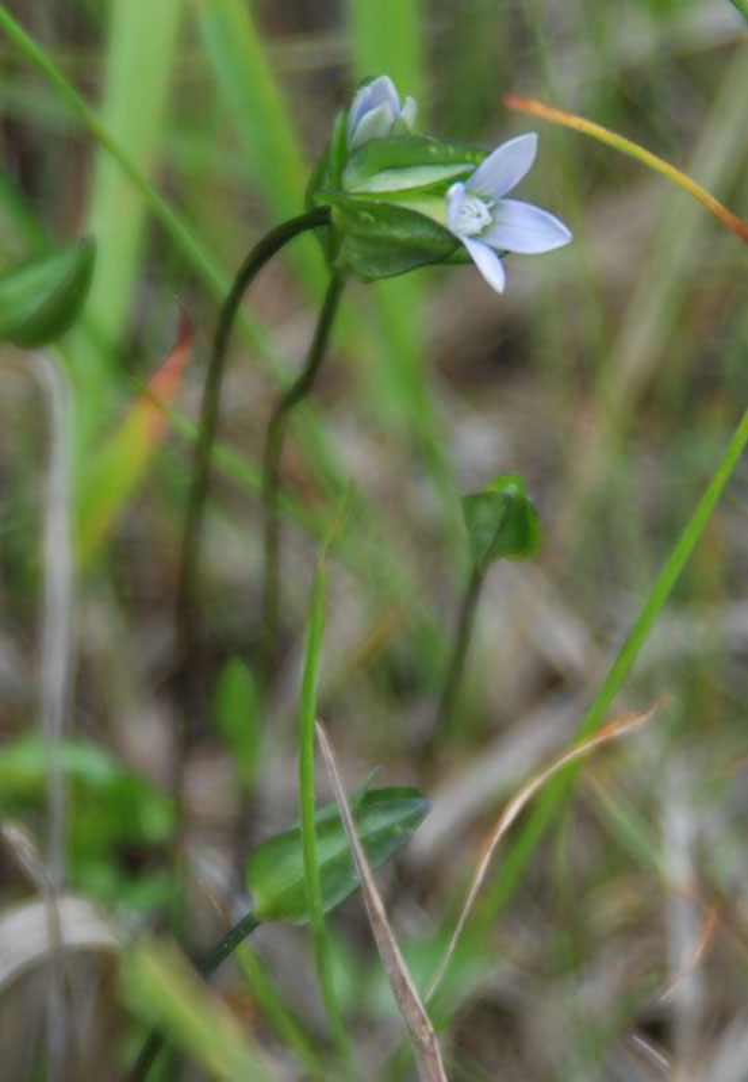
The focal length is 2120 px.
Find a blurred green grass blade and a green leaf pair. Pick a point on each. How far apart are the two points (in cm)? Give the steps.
Blurred green grass blade: pixel (307, 790), depth ≈ 16.9 cm
Green leaf pair: pixel (332, 854), depth ≈ 17.8 cm
Gap in the image plane ≈ 0.7 cm
Depth gap = 17.8 - 16.9 = 0.9 cm
Straight-line distance = √(gap in the image plane² + depth gap²) = √(0.7² + 0.9²) = 1.1 cm
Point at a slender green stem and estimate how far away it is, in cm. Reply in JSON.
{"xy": [208, 442], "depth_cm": 20.0}
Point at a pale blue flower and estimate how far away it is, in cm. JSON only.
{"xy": [501, 213], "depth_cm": 18.1}
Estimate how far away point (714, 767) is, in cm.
25.6
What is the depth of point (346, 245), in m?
0.174
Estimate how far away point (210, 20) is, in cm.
23.8
